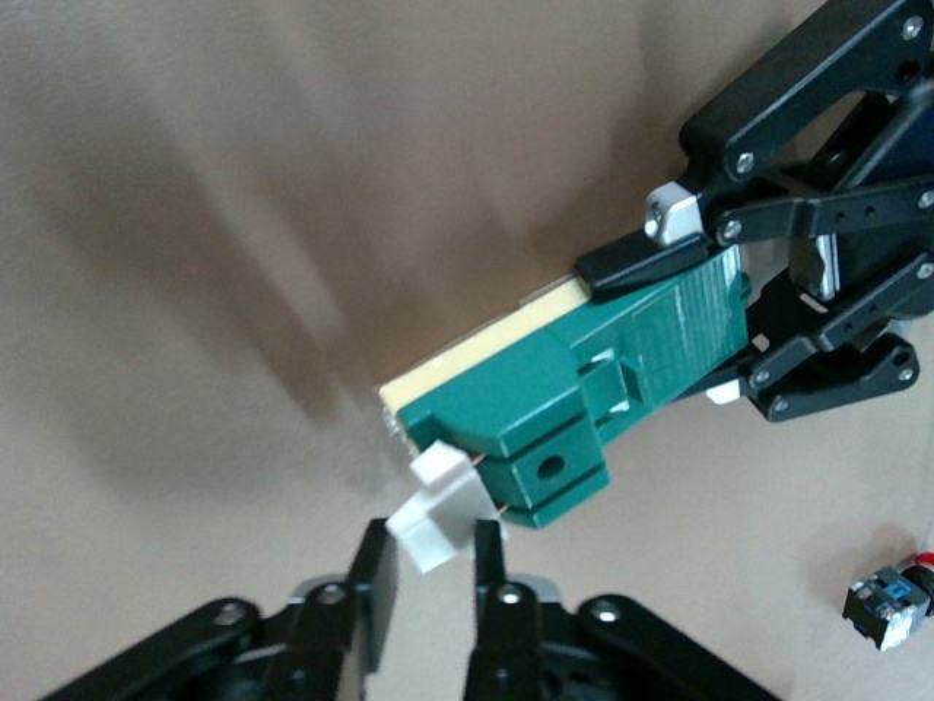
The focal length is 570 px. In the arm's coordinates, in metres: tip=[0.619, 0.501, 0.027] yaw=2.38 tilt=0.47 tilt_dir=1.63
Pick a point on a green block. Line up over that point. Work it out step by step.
Green block: at (540, 408)
Where the gripper would land: (399, 481)
Error right in the picture ≈ 0.029 m
Error up in the picture ≈ 0.047 m
Picture right, in the arm's axes = (cos(yaw), sin(yaw)) = (cos(2.38), sin(2.38)) = (-0.724, 0.690)
Picture up, in the arm's axes = (-sin(yaw), cos(yaw)) = (-0.690, -0.724)
Move = error right * picture right + error up * picture up = 0.029 * (-0.724, 0.690) + 0.047 * (-0.690, -0.724) = (-0.053, -0.014) m
Goal = tip + move = (0.619, 0.501) + (-0.053, -0.014) = (0.566, 0.487) m
Length of the move = sqrt((-0.053)^2 + (-0.014)^2) = 0.055 m
Lined up before moving (within 0.02 m)? 0.055 >= 0.02, so no
